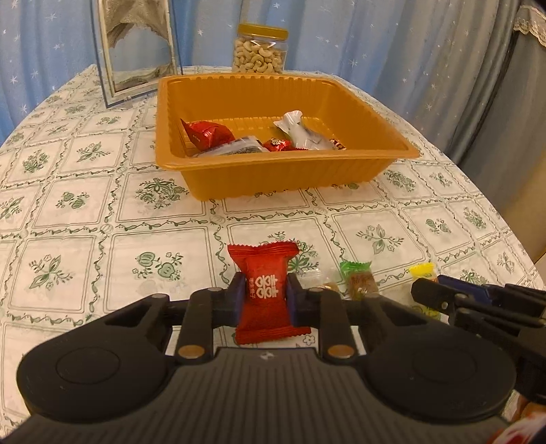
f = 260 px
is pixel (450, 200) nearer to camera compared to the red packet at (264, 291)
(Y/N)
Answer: N
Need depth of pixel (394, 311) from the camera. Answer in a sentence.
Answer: The camera is separated from pixel (394, 311) by 8.2 centimeters.
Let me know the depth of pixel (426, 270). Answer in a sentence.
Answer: The camera sees pixel (426, 270) at a depth of 17.7 centimeters.
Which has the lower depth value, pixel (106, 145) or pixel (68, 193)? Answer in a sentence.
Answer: Pixel (106, 145) and pixel (68, 193) differ in depth, and the closer of them is pixel (68, 193).
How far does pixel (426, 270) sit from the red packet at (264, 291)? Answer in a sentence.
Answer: The segment joining the red packet at (264, 291) and pixel (426, 270) has a length of 13.4 centimeters.
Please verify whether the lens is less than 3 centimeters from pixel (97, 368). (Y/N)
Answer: N
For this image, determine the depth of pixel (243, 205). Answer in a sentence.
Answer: The distance between the lens and pixel (243, 205) is 23.7 centimeters.
